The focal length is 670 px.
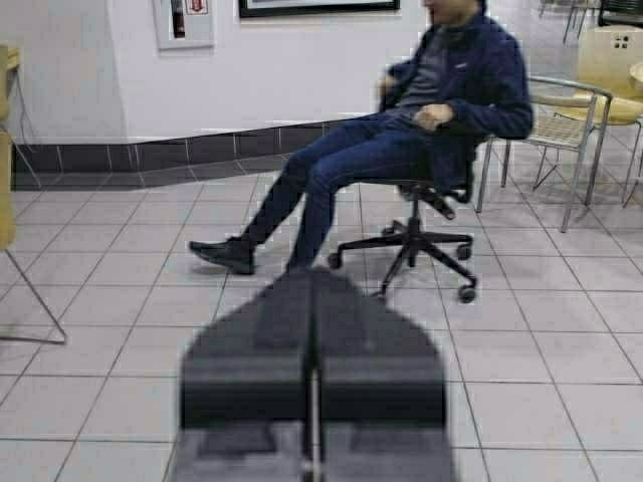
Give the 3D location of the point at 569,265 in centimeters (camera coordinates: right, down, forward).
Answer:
(97.8, 2.6, 260.6)

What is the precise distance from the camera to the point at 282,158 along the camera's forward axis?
3.614 m

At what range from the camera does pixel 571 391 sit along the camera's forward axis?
1.957 meters

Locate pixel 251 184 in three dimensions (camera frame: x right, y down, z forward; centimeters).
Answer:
(-33.9, -37.4, 333.6)

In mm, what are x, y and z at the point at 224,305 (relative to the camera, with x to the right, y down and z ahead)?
(-339, 168, 2384)

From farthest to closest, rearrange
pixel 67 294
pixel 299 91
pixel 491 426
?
pixel 299 91 → pixel 67 294 → pixel 491 426

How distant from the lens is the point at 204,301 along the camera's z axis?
2.403 m

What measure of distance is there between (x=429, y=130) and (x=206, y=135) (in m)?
1.708

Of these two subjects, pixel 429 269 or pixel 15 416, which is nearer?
pixel 15 416

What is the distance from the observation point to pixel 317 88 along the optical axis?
3.556 metres

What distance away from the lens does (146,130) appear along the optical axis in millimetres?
3384

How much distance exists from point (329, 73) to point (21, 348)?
2127 millimetres

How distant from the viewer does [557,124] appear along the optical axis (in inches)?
116.81

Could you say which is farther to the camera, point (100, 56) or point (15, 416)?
point (100, 56)

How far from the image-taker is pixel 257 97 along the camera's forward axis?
11.426ft

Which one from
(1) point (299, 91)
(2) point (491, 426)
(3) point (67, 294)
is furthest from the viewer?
(1) point (299, 91)

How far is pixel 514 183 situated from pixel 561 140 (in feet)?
1.846

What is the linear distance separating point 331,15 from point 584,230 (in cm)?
164.9

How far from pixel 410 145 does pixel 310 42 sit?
152.6 cm

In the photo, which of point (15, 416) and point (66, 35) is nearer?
point (15, 416)

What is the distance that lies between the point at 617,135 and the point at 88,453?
3.498 meters

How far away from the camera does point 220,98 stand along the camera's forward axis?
11.248ft

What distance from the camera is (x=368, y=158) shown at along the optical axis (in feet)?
7.061
